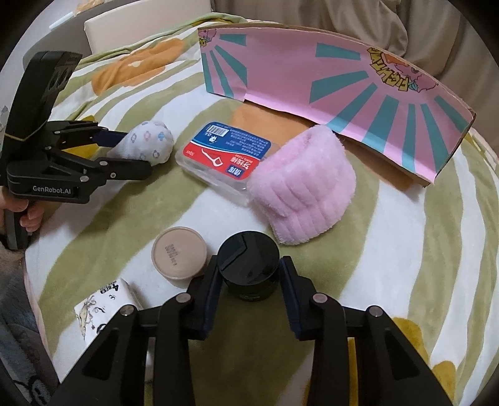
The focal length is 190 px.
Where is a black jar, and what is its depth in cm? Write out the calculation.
Location: (249, 267)
Endpoints: (216, 263), (278, 268)
Size in pixels = sqrt((278 - 216)^2 + (268 - 263)^2) = 62 px
Real size: about 3.3 cm
Depth = focal length * real size / size in pixels = 190 * 3.3 / 62 = 10.1 cm
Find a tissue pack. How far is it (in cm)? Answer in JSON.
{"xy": [104, 308], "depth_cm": 7.7}
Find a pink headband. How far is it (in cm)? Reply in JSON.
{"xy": [304, 194], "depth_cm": 9.9}
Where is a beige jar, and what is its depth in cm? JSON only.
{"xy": [180, 254], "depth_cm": 10.5}
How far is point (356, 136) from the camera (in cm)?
14.9
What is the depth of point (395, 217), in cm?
13.2
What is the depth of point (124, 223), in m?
0.136
